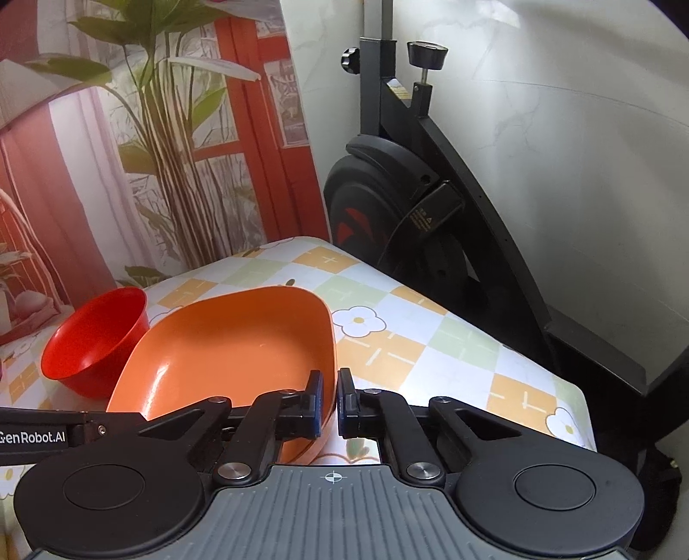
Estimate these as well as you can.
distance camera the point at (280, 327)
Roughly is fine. The camera is 20 cm from the point at (280, 327).
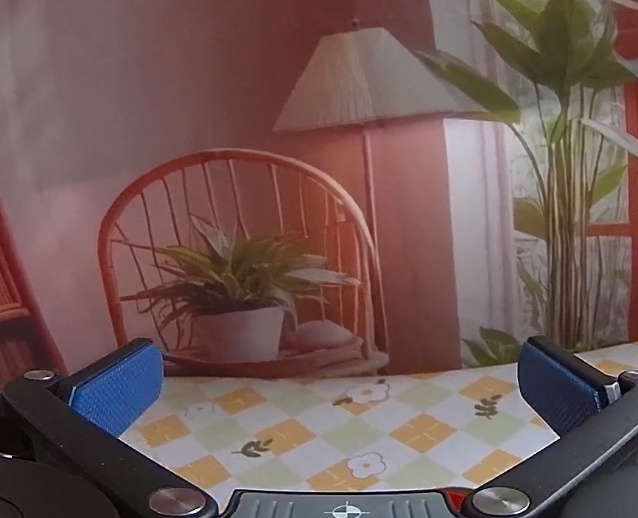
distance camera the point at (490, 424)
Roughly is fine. The camera is 60 cm from the point at (490, 424).
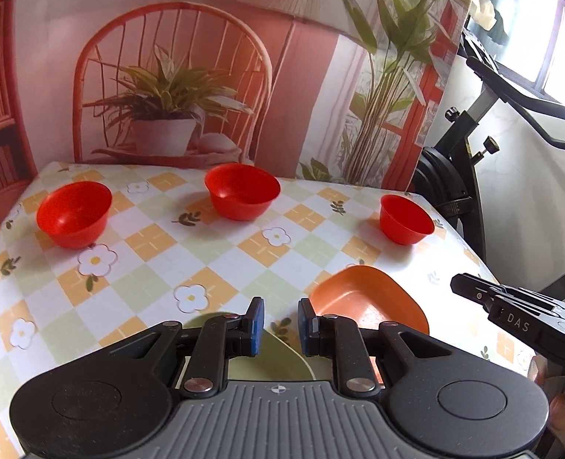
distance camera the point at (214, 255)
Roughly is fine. The camera is 36 cm from the point at (214, 255).
